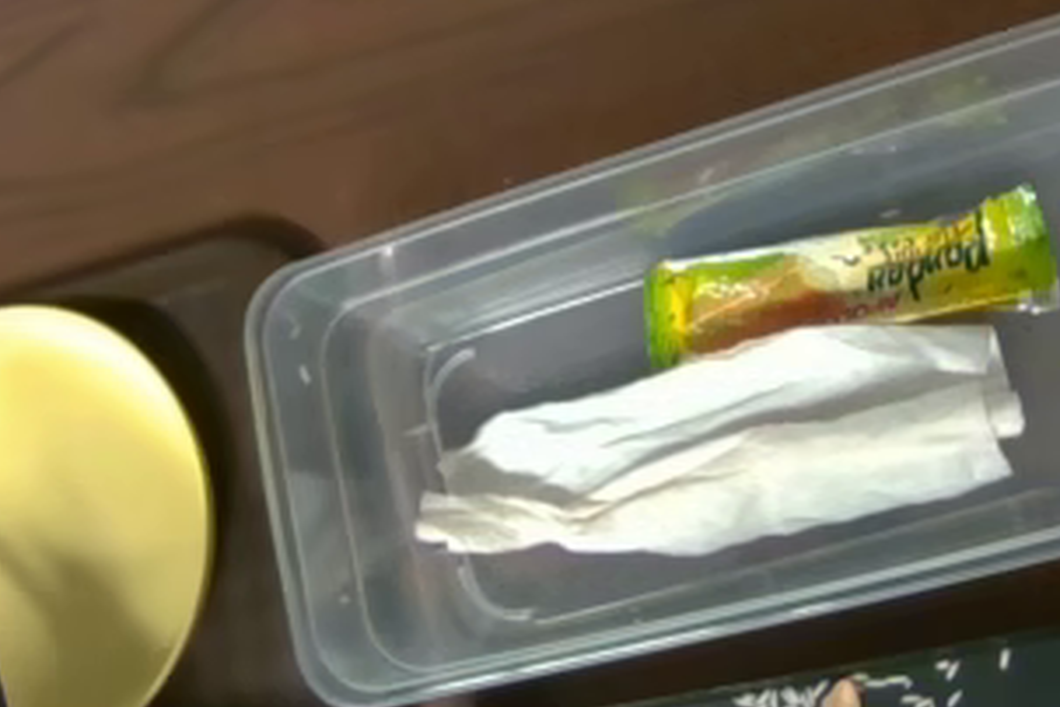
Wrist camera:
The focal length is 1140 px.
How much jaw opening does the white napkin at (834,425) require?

Best guess: 0.062 m.

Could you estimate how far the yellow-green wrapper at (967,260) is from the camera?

Roughly 0.364 m from the viewpoint.

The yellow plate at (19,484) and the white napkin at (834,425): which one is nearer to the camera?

That's the white napkin.

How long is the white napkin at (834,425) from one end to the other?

Best guess, 0.194 m.

